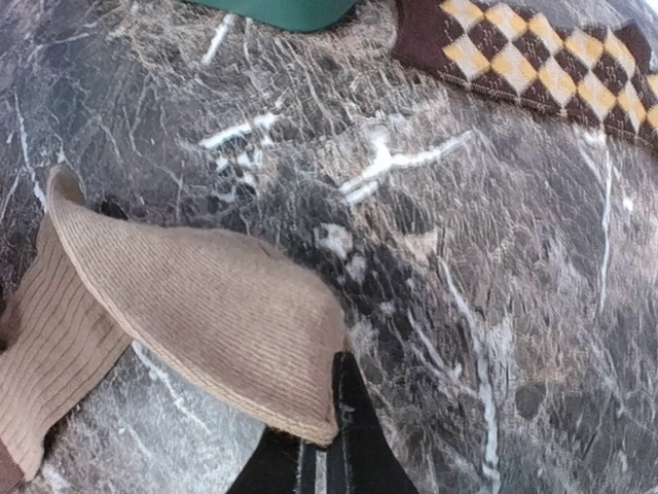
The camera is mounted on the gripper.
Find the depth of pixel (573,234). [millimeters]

138

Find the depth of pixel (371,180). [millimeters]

149

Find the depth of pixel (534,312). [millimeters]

132

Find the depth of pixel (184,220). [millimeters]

151

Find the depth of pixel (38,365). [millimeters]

135

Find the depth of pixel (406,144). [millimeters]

151

